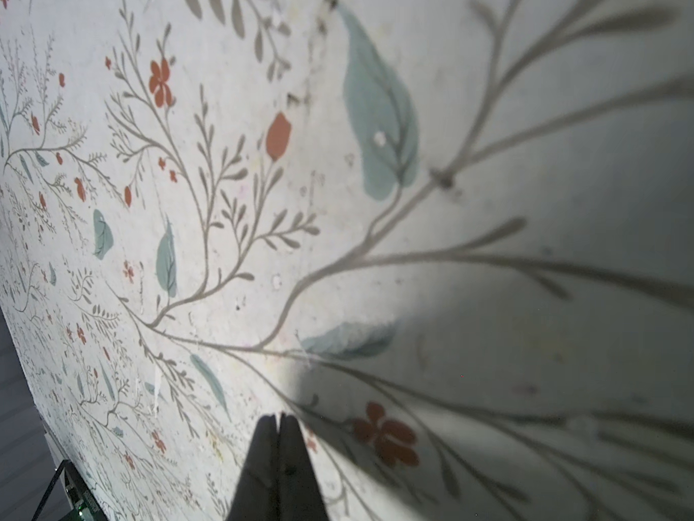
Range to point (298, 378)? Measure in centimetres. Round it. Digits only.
10
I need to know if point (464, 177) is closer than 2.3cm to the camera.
no
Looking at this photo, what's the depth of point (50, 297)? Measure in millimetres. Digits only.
245
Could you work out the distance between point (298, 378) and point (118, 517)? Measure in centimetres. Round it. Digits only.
40
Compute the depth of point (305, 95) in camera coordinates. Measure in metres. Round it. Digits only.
0.07
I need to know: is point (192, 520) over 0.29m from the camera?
no
